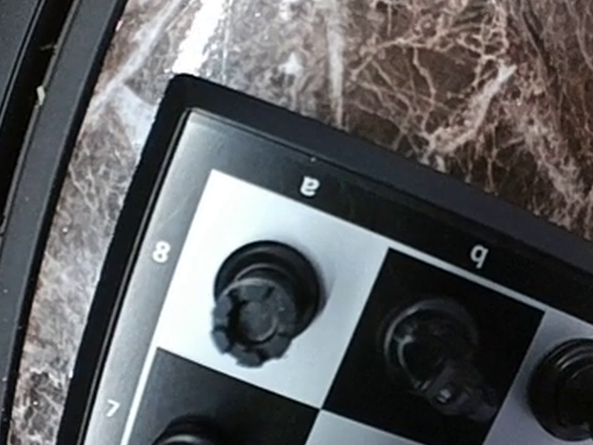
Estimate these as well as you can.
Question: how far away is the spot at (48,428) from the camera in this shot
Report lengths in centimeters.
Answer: 12 centimeters.

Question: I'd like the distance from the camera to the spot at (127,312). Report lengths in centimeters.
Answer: Estimated at 10 centimeters.

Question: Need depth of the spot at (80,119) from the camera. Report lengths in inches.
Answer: Its depth is about 5 inches.

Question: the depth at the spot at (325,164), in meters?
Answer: It's 0.10 meters away.

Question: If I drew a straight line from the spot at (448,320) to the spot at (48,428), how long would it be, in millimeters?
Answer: My estimate is 93 millimeters.

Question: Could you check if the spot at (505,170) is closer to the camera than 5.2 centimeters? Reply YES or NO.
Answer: NO

